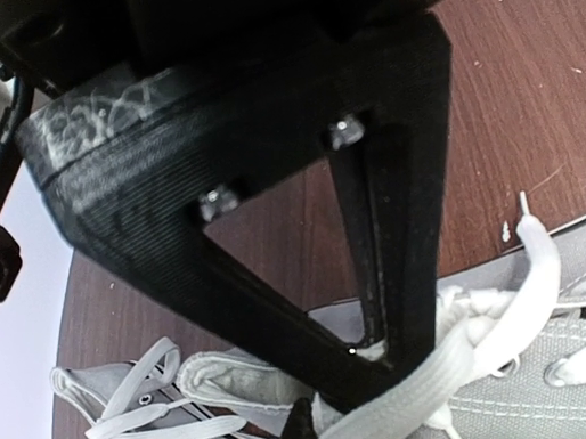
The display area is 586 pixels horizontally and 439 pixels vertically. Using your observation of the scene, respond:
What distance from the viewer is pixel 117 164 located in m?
0.043

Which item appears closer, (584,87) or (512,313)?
(512,313)

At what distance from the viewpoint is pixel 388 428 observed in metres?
0.072

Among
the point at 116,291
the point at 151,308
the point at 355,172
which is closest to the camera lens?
the point at 355,172

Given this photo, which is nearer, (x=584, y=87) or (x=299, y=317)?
(x=299, y=317)

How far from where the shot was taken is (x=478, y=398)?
0.273 ft

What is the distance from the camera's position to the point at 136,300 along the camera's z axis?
32.2 cm

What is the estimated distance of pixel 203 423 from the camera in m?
0.168

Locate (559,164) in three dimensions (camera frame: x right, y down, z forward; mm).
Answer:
(119, -25, 141)

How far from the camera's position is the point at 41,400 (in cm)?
40.1

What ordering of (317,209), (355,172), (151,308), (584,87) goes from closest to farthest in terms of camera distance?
(355,172) < (584,87) < (317,209) < (151,308)

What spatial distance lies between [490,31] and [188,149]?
0.219m

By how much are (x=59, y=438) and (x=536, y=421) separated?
49.2cm

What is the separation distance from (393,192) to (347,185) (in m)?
0.014

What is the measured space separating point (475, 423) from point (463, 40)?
0.681ft

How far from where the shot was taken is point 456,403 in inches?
3.36

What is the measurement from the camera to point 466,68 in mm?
191

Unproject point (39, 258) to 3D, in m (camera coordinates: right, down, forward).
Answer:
(-0.366, 0.056, 0.468)

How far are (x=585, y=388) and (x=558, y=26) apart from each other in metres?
0.191

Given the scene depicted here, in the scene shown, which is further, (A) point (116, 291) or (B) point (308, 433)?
(A) point (116, 291)

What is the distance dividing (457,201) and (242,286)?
5.64 inches

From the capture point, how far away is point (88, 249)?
0.148 ft

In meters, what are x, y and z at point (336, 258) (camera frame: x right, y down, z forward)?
(0.023, 0.021, 0.203)
